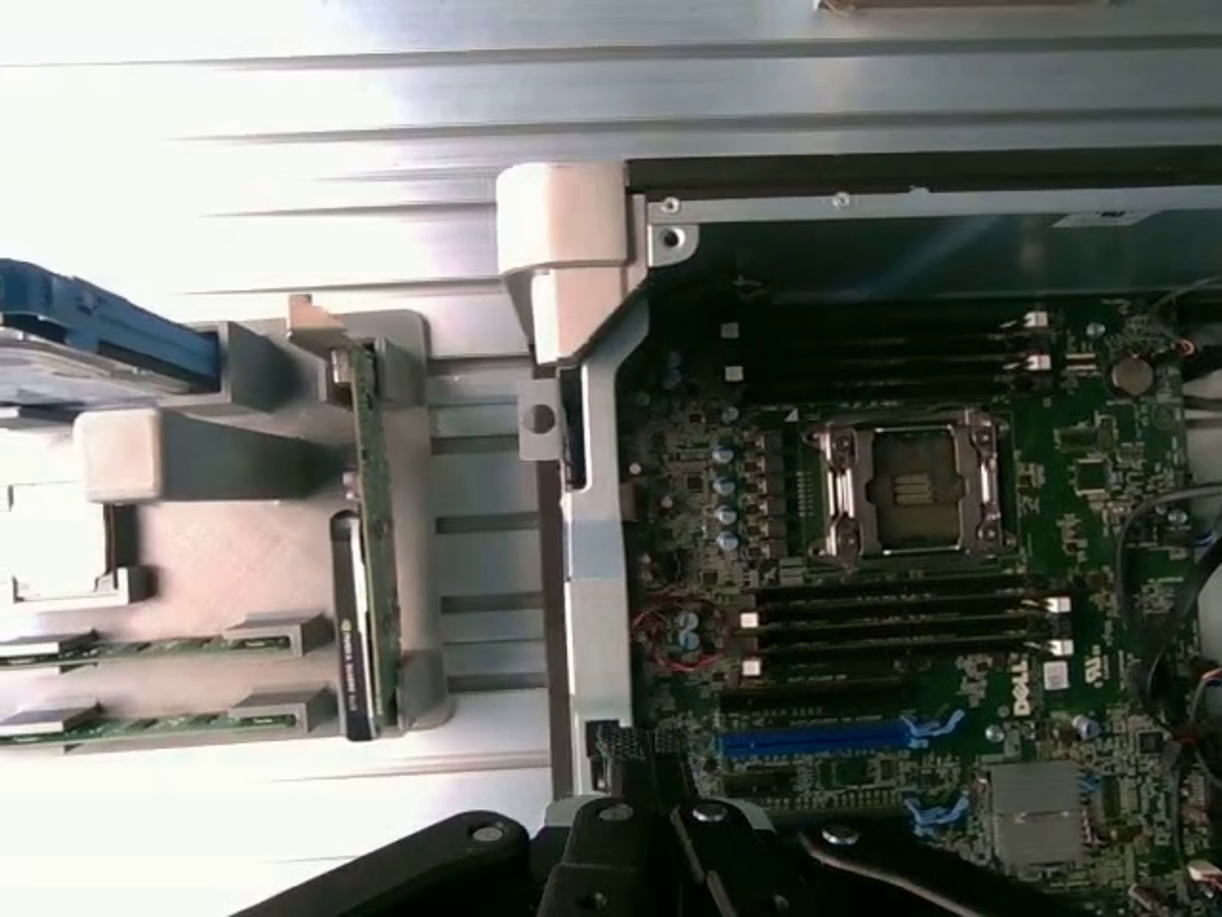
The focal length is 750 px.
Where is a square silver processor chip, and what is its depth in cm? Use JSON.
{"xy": [1037, 797], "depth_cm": 35.6}
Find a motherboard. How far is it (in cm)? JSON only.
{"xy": [881, 497], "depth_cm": 36.4}
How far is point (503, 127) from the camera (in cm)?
38.7
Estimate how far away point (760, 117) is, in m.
0.39
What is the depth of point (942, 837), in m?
0.36
